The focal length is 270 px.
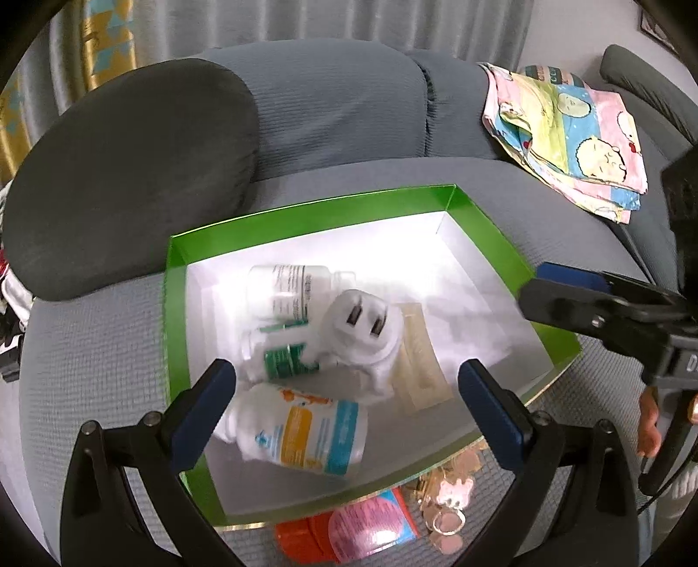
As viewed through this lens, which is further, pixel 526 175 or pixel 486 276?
pixel 526 175

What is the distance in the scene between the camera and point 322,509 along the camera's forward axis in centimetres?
8.8

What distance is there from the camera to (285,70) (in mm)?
298

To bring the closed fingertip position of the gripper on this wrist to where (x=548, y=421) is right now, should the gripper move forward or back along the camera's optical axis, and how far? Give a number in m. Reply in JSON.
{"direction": "back", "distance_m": 0.072}

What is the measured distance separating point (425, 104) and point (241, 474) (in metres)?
0.599

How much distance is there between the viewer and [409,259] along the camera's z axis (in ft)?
0.881

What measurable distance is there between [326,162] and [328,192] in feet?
0.373

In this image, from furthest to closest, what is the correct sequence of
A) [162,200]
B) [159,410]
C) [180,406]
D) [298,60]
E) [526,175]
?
[526,175] > [298,60] > [162,200] > [159,410] > [180,406]

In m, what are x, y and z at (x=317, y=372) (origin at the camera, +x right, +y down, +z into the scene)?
(-0.024, 0.065, 0.191)

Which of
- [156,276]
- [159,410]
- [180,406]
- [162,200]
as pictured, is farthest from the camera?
[156,276]

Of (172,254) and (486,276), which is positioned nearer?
(172,254)

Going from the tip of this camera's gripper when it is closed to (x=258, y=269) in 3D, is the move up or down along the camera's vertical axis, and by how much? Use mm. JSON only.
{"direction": "up", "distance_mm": 47}

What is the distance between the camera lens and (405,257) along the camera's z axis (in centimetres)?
26.9

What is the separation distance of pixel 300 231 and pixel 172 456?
194 millimetres

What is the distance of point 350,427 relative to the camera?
0.131m

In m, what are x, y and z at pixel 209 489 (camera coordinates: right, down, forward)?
(-0.077, 0.112, 0.098)

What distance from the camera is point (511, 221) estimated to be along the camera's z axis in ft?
1.138

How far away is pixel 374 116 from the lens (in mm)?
391

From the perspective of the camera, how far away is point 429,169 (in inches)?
16.13

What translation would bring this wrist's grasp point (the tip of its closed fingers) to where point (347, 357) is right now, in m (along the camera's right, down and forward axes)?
(-0.002, 0.010, 0.030)

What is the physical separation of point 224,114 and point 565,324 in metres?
0.295

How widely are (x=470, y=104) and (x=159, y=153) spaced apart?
1.763ft

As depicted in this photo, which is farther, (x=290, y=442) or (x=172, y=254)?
(x=172, y=254)

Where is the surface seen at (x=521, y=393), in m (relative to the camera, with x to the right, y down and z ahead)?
(0.149, 0.094, 0.185)

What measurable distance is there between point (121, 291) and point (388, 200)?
11.67 inches

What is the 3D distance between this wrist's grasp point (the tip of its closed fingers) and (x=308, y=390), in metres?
0.072

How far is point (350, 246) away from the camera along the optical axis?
257mm
